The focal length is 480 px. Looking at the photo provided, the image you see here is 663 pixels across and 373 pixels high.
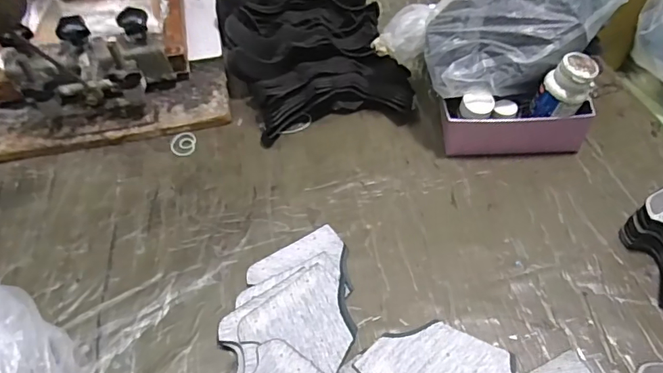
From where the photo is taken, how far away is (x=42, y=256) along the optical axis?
542 mm

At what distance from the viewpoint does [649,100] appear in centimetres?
70.2

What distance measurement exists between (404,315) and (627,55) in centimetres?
55.4

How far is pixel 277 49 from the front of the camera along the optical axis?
2.267 feet

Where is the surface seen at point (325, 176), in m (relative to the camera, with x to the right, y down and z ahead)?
(-0.006, -0.011, 0.588)

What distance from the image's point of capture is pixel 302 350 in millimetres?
426

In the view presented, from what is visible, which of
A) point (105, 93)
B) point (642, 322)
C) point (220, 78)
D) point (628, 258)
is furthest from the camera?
point (220, 78)

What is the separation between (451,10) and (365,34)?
169mm

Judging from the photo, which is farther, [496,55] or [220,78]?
[220,78]

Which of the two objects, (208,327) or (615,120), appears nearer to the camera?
(208,327)

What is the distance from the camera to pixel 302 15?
0.750m

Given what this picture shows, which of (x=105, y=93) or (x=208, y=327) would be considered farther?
(x=105, y=93)

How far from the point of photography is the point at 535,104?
551mm

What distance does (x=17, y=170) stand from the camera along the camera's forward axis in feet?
2.091

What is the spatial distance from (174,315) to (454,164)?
0.360m

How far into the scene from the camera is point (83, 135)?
659mm

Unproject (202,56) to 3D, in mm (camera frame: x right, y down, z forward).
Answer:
(-189, -191, 748)

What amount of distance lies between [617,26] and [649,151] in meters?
0.237

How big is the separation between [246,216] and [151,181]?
0.462ft

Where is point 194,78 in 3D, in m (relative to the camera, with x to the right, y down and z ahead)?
(-0.194, -0.153, 0.721)

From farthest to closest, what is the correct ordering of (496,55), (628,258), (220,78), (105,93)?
1. (220,78)
2. (105,93)
3. (496,55)
4. (628,258)

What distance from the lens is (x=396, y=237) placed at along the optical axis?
0.521 metres

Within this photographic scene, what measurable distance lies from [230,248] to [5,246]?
254mm
